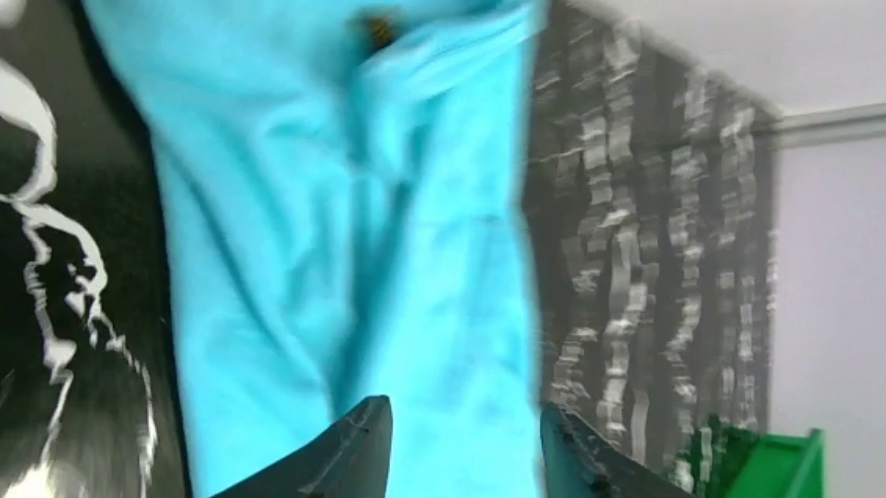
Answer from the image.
[request] I'm aiming for the turquoise cloth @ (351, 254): left or right from here?
[reply] left
[request] How far must the end effector move forward until its tips are level with the turquoise cloth (centimetres)?
[reply] 9.5 cm
